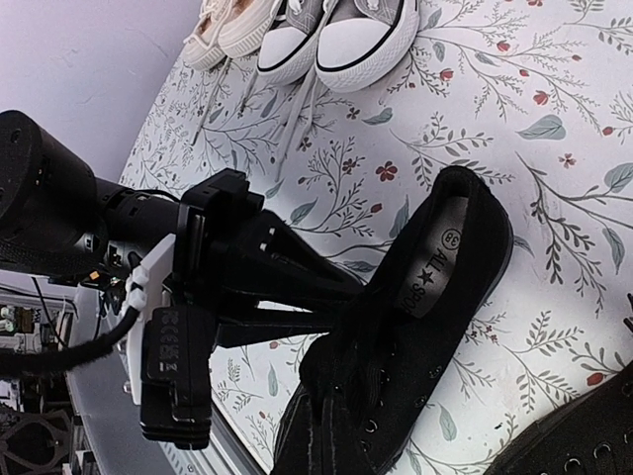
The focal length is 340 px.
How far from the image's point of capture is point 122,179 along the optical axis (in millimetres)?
616

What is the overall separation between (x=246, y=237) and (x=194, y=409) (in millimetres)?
98

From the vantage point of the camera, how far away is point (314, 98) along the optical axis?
302 millimetres

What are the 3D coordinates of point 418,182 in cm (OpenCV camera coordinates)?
(7.2, -3.8, 23.3)

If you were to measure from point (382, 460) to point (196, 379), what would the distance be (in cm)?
14.2

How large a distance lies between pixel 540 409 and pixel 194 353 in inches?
7.55

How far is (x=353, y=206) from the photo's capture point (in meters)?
0.263

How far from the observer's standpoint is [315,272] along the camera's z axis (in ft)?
0.630

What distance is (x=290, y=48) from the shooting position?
0.294 m

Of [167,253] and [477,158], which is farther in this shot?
[477,158]

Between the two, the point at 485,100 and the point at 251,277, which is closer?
the point at 251,277

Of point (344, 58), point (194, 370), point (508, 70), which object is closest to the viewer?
point (194, 370)

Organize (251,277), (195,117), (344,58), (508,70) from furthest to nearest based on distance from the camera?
(195,117) > (344,58) > (508,70) > (251,277)

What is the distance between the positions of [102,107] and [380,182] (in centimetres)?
65.0

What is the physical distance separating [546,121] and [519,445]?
200 mm

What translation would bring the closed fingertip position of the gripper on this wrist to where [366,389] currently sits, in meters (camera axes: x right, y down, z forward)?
(0.025, 0.033, 0.079)

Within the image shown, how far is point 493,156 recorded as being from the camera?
0.661 ft

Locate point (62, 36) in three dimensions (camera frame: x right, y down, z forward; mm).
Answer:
(-501, -391, 448)

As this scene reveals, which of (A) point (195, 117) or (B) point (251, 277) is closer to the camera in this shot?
(B) point (251, 277)

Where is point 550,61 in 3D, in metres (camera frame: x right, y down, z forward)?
(0.167, -0.125, 0.180)

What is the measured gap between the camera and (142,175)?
21.33 inches

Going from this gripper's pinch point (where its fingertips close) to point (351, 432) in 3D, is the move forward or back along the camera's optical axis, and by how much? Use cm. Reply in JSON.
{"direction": "back", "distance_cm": 2.3}

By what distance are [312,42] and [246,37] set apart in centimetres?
11.7

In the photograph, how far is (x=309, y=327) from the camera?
182 mm

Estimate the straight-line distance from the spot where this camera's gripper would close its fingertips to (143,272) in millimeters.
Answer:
81

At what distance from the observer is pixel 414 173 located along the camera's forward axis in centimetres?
23.6

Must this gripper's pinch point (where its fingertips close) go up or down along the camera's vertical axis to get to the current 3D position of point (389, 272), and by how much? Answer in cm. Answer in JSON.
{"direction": "up", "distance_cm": 3.3}
